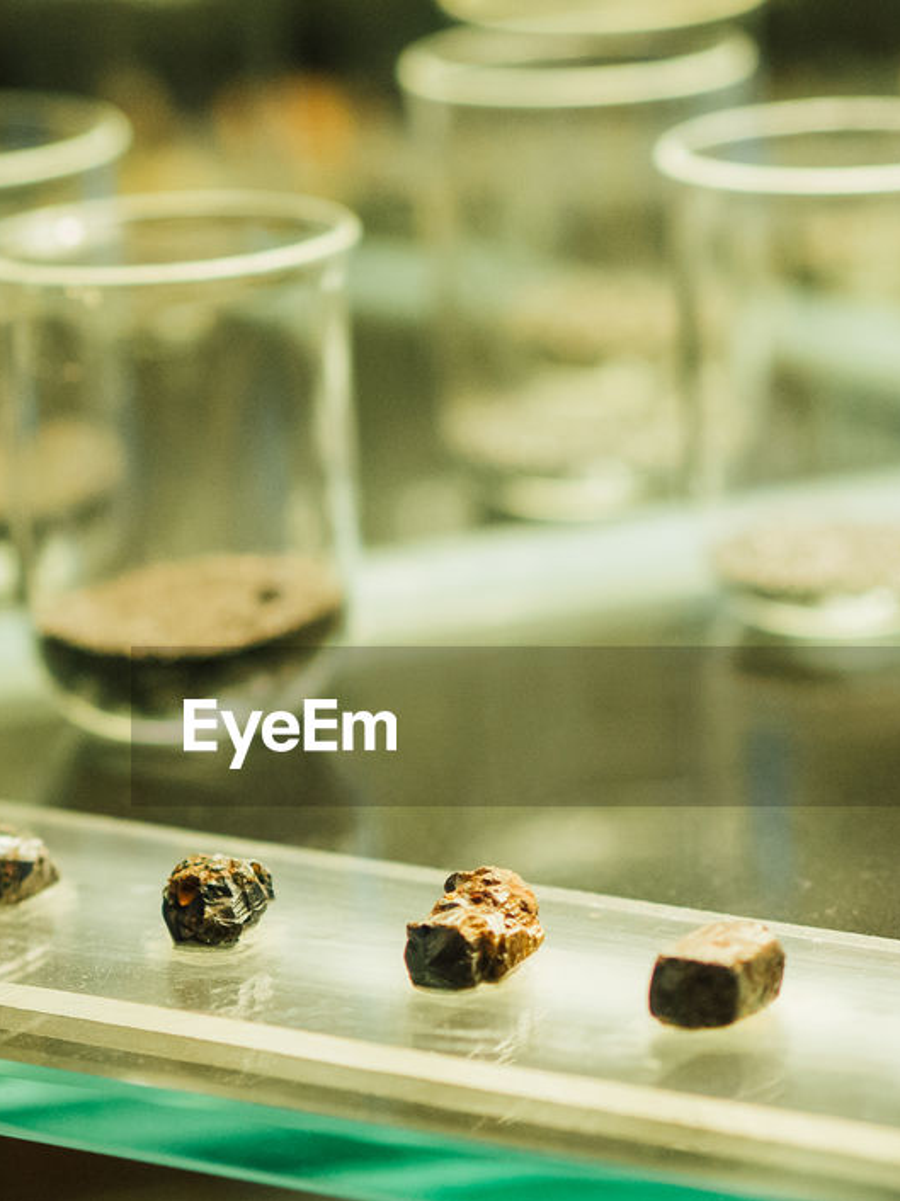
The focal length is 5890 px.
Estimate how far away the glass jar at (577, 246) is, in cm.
75.0
